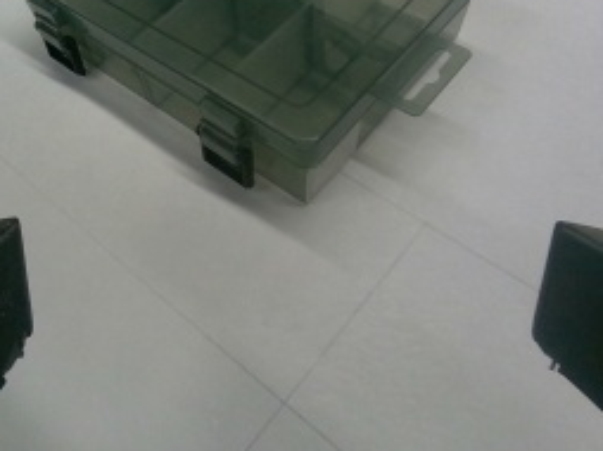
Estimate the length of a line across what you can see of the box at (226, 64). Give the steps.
Physical size ≈ 19.2 cm
Edges: (65, 64), (461, 64)
Size in the image = 461 − 65 = 396 px
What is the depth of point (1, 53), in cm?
29.9
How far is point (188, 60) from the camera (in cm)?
21.1
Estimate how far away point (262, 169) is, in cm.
22.5
